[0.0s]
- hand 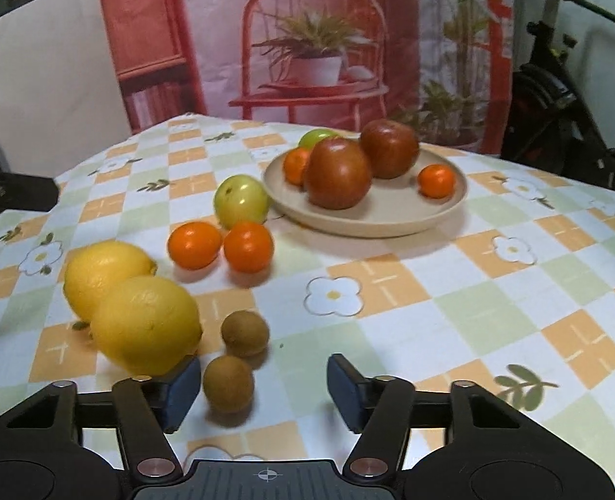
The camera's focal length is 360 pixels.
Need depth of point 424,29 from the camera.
89.6 centimetres
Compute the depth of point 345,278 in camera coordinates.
25.2 centimetres
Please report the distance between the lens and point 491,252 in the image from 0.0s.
26.8 centimetres
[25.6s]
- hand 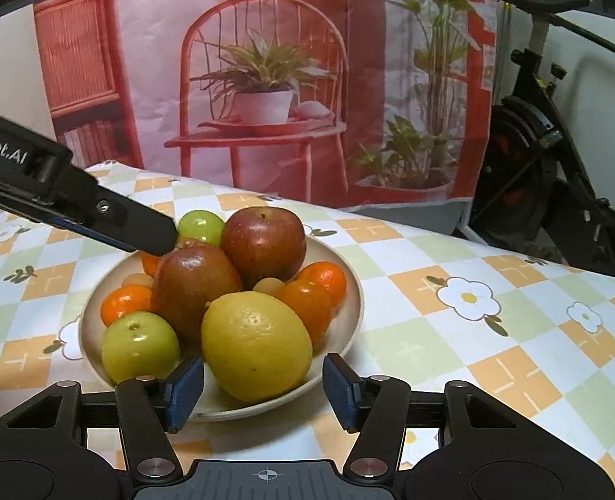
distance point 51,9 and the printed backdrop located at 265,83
56.2 centimetres
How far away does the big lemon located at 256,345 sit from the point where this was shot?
16.2 centimetres
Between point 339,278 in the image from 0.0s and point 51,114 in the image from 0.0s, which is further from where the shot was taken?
point 51,114 in the image from 0.0s
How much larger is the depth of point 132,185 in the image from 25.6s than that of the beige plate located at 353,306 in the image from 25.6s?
24.9 centimetres
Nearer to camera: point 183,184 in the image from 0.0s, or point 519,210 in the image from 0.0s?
point 519,210 in the image from 0.0s
